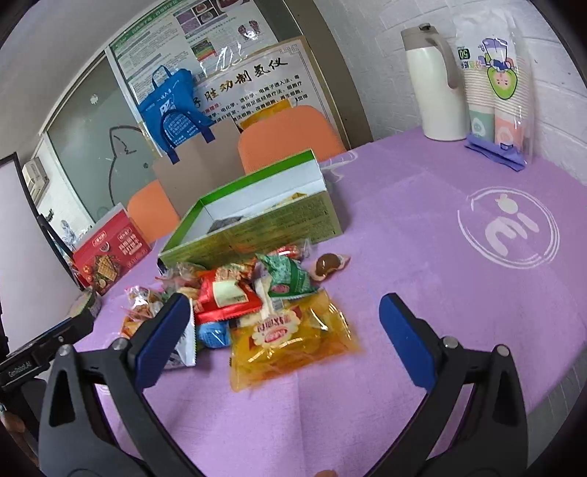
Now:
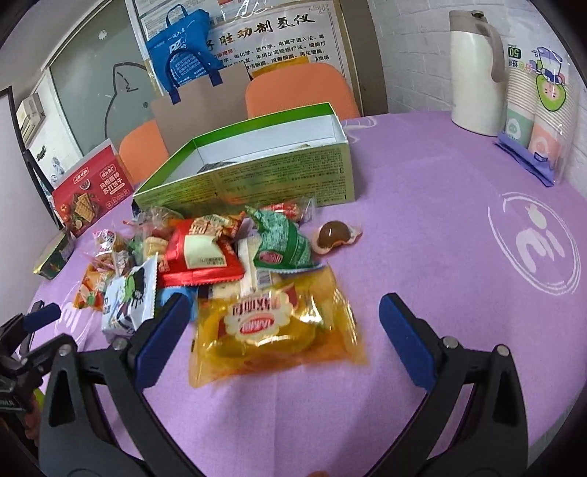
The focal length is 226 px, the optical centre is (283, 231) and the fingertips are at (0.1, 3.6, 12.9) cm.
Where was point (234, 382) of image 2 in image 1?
[265, 384]
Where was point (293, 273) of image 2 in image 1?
[299, 298]
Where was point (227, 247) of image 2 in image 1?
[246, 287]
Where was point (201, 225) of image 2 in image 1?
[223, 273]
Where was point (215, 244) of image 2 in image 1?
[237, 286]
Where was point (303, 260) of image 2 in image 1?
[305, 287]
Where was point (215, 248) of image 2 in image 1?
[238, 289]
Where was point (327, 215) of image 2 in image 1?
[321, 250]
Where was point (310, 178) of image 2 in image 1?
[303, 222]
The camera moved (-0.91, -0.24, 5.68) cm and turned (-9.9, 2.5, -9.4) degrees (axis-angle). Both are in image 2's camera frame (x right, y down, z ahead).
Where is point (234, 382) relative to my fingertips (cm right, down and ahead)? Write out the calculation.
In image 1: (265, 384)
Lens distortion: too large to triangulate
Depth by eye ≈ 12.5 cm
Right of the camera ≈ -3.3 cm
Down from the camera ≈ 10.2 cm
Offset = (right, down, depth) − fingertips = (-3.3, 10.2, 12.5) − (0.1, 3.6, 12.9) = (-3.4, 6.6, -0.4) cm
Between the fingers? no
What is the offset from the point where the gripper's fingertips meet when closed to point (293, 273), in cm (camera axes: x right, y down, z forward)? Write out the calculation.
In image 1: (299, 298)
Lens distortion: too large to triangulate
Depth by eye ≈ 17.1 cm
Right of the camera = (x − centre x) × depth ÷ focal length = (293 − 283) × 17.1 ÷ 226 = 0.8 cm
Down from the camera = (y − centre y) × depth ÷ focal length = (273 − 231) × 17.1 ÷ 226 = 3.2 cm
Offset = (right, down, depth) − fingertips = (0.8, 3.2, 17.1) − (0.1, 3.6, 12.9) = (0.7, -0.4, 4.2) cm
Between the fingers? no
